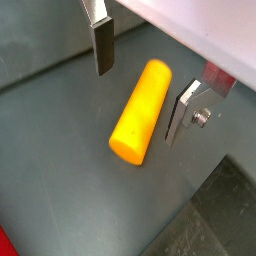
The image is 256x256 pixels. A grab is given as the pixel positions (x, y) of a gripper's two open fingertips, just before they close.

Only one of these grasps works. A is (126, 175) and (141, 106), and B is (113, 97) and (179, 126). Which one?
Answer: B

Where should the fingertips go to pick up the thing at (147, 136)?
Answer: [[122, 101], [168, 121]]

